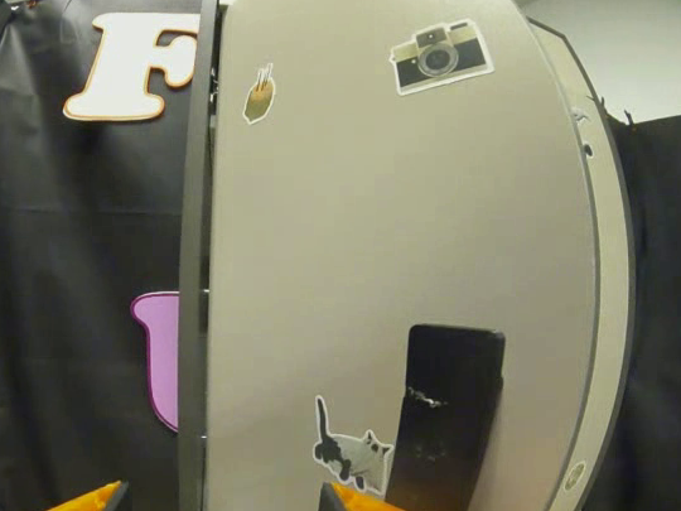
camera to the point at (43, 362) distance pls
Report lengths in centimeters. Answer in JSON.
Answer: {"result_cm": 50.0}
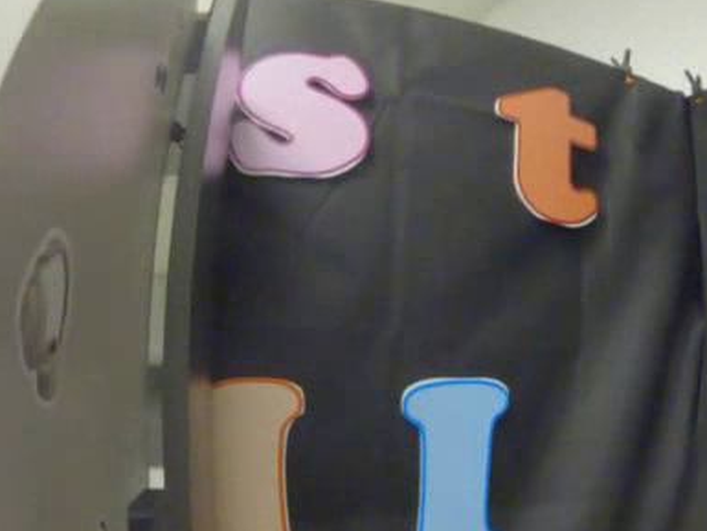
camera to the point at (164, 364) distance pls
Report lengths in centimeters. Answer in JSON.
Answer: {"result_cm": 31.3}
